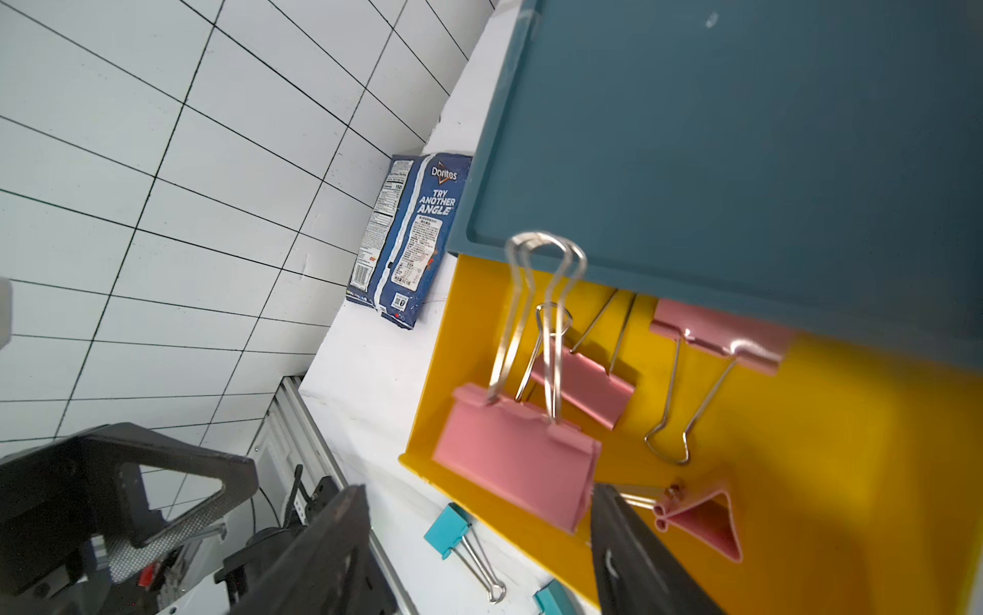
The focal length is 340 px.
Q1. If this photo were printed on thin paper and viewed from the front, which side would the pink binder clip near (752,342) be on, right or left?
(A) left
(B) right
A1. B

Q2. If the pink binder clip near (752,342) got shoved toward the blue clip near (445,534), would it move to the right from the camera's view?
(A) yes
(B) no
A2. B

Q3. If the blue clip near (445,534) is ranked as more distant from the camera than the pink binder clip near (752,342), is that ranking correct or wrong?
(A) wrong
(B) correct
A3. B

